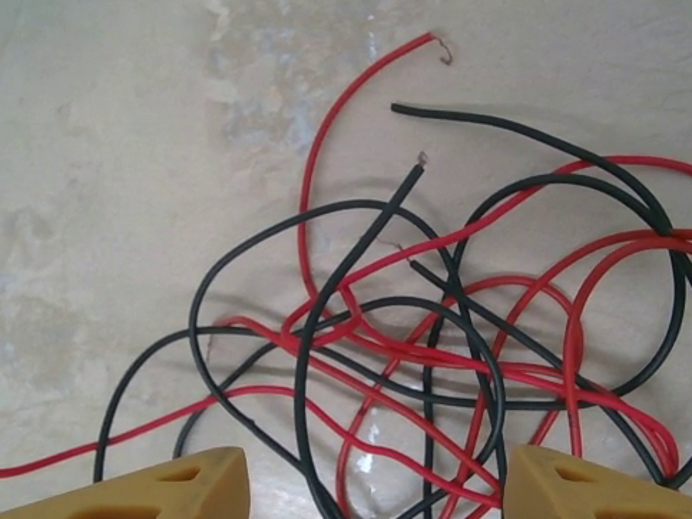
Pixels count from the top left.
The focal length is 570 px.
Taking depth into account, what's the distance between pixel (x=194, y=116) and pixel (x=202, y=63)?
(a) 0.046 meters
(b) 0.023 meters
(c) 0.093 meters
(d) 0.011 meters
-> b
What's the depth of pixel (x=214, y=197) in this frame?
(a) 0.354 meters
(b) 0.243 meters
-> b
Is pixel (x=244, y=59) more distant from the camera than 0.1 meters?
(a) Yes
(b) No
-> a
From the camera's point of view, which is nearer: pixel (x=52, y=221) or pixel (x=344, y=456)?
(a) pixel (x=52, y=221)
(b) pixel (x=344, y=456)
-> b
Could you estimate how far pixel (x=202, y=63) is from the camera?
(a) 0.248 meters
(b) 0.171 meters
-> a
